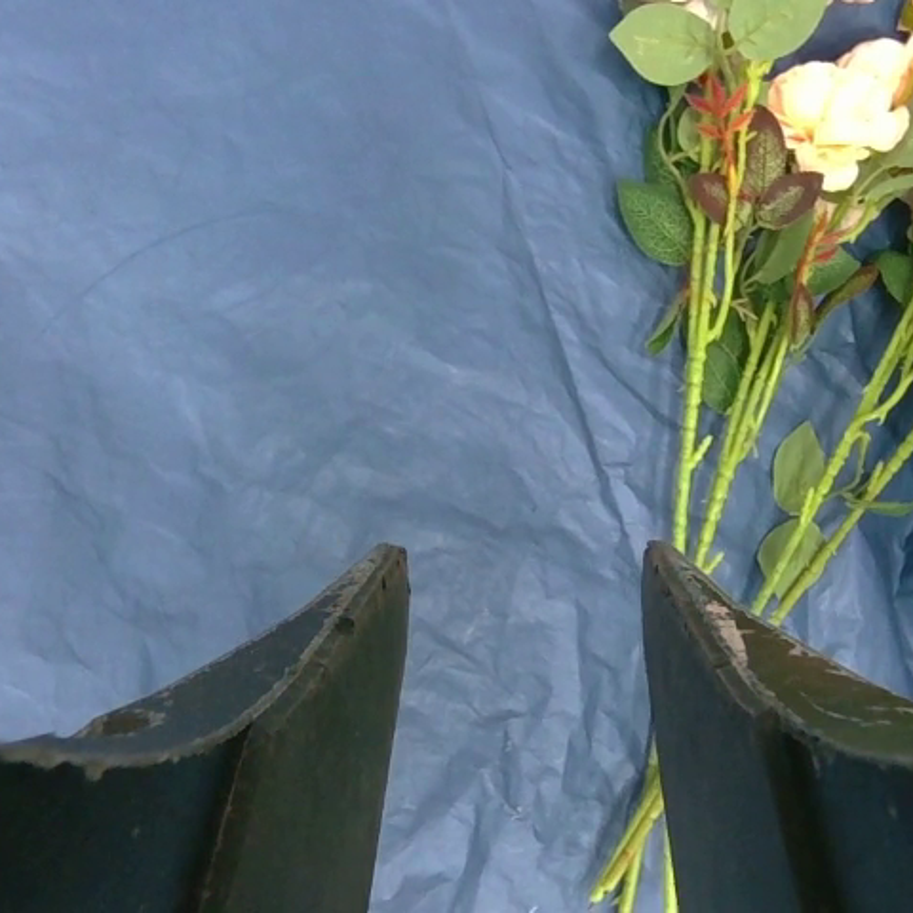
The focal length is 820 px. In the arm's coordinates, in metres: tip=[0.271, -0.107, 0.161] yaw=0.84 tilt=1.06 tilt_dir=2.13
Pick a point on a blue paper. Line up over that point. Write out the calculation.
Blue paper: pixel (191, 295)
Where the gripper would land: (333, 558)
Error right in the image ~ -0.050 m
Error up in the image ~ 0.086 m
Image right, in the arm's axes = (cos(yaw), sin(yaw)) = (cos(0.84), sin(0.84)) = (0.667, 0.745)
Image up, in the arm's axes = (-sin(yaw), cos(yaw)) = (-0.745, 0.667)
Move = error right * image right + error up * image up = -0.050 * (0.667, 0.745) + 0.086 * (-0.745, 0.667) = (-0.097, 0.020) m
New position = tip + move = (0.271, -0.107) + (-0.097, 0.020) = (0.174, -0.087) m
Length of the move = sqrt((-0.097)**2 + 0.020**2) = 0.099 m
Lined up already (within 0.02 m)? 0.099 >= 0.02, so no
